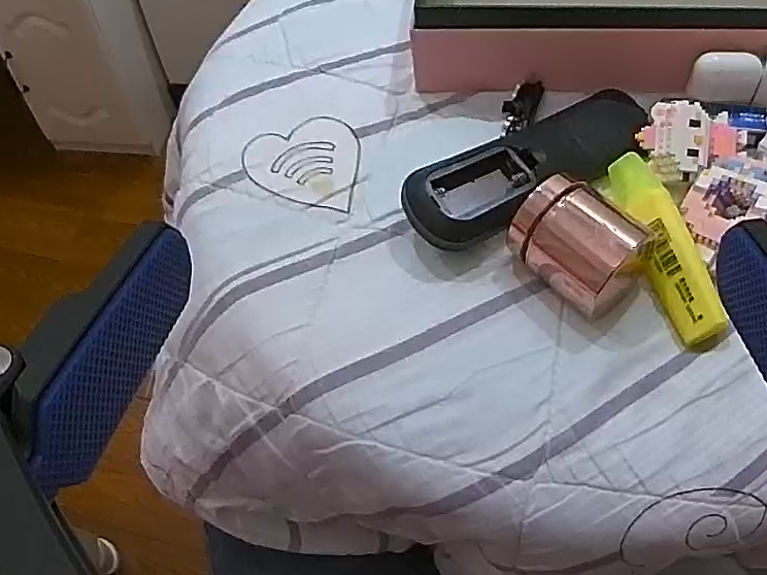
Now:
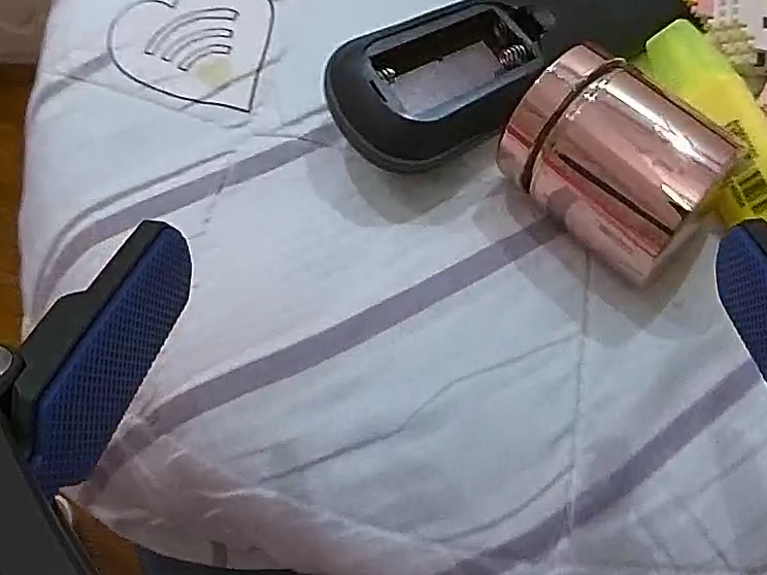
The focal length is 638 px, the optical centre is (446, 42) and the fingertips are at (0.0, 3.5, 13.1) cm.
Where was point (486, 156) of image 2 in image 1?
[500, 241]
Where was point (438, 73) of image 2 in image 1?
[472, 190]
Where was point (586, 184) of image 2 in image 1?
[559, 258]
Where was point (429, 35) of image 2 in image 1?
[466, 167]
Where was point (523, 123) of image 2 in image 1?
[521, 220]
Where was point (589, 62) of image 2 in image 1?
[561, 185]
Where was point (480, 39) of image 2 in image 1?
[498, 168]
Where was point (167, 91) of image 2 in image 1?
[290, 198]
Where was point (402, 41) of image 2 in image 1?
[450, 171]
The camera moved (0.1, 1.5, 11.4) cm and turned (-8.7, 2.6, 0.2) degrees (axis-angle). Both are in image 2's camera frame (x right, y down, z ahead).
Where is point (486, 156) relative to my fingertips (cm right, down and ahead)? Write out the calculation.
Match in image 1: (500, 241)
Lens distortion: too large to triangulate
Estimated depth ≈ 18.4 cm
Right of the camera = (x - centre x) * depth / focal length = (486 - 446) * 18.4 / 638 = 1.2 cm
Down from the camera = (y - centre y) * depth / focal length = (156 - 42) * 18.4 / 638 = 3.3 cm
Offset = (right, down, depth) - fingertips = (1.2, 3.3, 18.4) - (0.0, 3.5, 13.1) = (1.2, -0.2, 5.3) cm
Between the fingers? no
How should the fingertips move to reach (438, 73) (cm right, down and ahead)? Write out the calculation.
Match in image 1: (472, 190)
Lens distortion: too large to triangulate
Estimated depth ≈ 18.0 cm
Right of the camera = (x - centre x) * depth / focal length = (438 - 446) * 18.0 / 638 = -0.2 cm
Down from the camera = (y - centre y) * depth / focal length = (73 - 42) * 18.0 / 638 = 0.9 cm
Offset = (right, down, depth) - fingertips = (-0.2, 0.9, 18.0) - (0.0, 3.5, 13.1) = (-0.2, -2.6, 4.9) cm
Between the fingers? no
